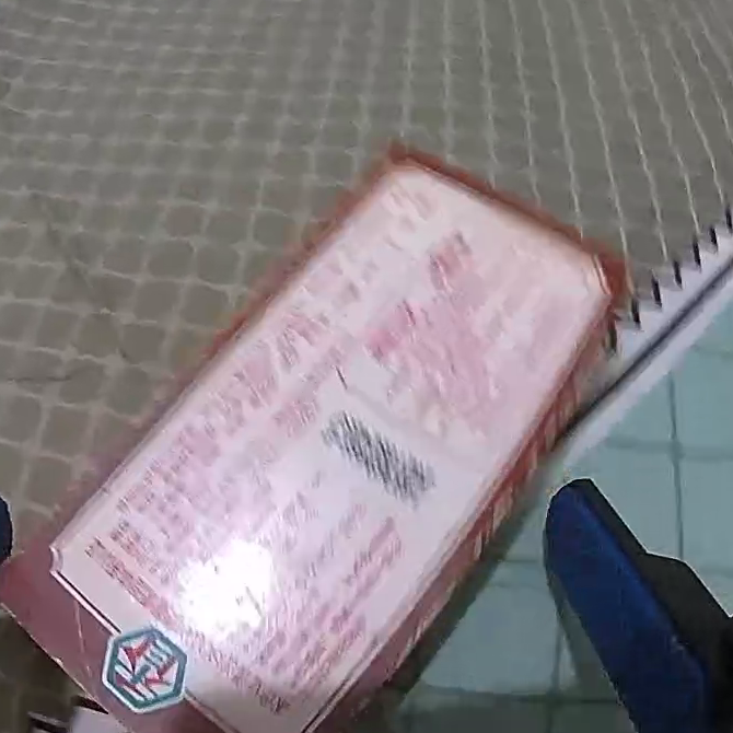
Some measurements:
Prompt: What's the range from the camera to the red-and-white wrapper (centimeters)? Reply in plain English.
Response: About 10.2 cm from the camera.

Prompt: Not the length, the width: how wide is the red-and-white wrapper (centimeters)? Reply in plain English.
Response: 5.6 cm or so.

